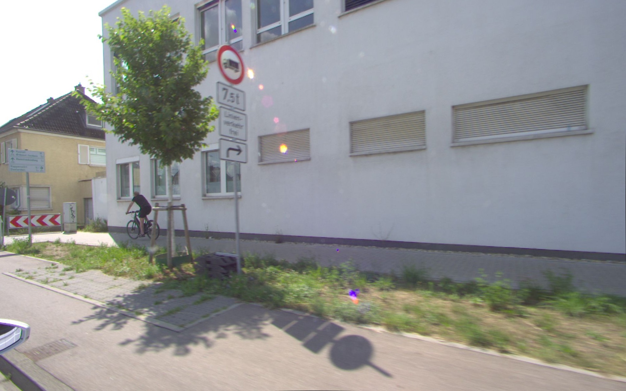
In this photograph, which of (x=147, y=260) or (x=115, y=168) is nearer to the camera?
(x=147, y=260)

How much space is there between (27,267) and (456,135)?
1015 cm

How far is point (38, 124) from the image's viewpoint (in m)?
20.6

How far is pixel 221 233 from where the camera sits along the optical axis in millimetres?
11190

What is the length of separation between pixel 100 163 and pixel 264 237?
1991 cm

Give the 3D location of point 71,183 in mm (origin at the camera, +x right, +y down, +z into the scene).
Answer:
(-16607, -1148, 21950)

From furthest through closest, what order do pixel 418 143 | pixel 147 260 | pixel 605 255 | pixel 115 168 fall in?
pixel 115 168 → pixel 418 143 → pixel 147 260 → pixel 605 255

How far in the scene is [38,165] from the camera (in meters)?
11.7

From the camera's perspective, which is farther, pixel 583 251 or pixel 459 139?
pixel 459 139

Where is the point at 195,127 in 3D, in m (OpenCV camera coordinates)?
(-2.37, -1.43, 6.41)

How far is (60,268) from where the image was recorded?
7.00 m

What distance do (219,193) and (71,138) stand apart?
17.3 m

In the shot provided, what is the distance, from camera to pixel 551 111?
6.42 metres

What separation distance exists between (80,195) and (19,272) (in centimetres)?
1885

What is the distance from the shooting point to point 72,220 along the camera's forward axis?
52.8 feet

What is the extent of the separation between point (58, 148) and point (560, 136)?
2665 centimetres

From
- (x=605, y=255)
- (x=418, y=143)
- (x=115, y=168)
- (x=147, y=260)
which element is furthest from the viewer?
(x=115, y=168)

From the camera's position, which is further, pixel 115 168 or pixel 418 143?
pixel 115 168

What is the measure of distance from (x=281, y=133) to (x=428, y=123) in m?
4.40

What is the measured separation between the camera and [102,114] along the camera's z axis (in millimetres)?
6365

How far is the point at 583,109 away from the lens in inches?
243

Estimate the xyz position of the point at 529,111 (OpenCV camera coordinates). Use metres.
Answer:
(4.47, -1.78, 6.61)

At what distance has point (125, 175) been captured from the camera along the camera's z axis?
602 inches
